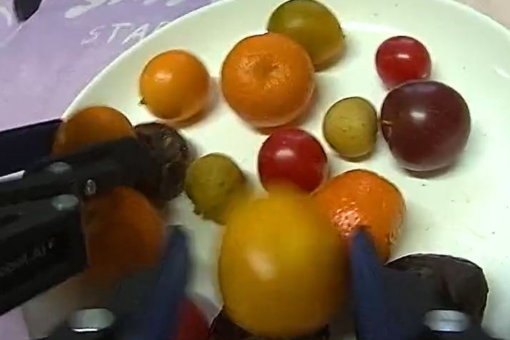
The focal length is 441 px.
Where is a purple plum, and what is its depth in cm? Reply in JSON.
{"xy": [424, 126], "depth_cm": 16.5}
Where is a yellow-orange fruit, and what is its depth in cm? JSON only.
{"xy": [280, 268], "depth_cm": 10.0}
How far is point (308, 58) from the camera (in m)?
0.205
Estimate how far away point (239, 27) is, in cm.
25.8
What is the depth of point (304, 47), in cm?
22.3
